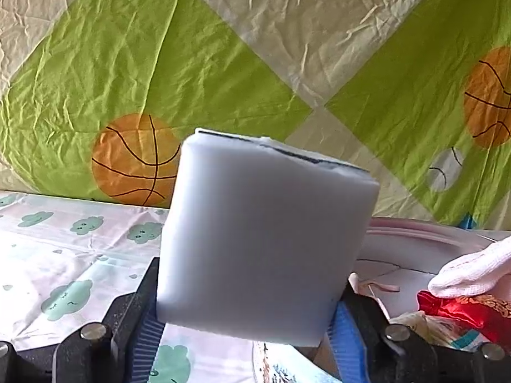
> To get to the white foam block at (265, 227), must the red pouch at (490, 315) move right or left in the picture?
Left
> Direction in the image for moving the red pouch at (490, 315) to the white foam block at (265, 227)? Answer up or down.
Up
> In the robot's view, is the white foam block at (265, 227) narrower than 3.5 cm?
No
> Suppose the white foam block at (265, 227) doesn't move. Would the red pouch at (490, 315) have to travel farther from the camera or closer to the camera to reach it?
Closer
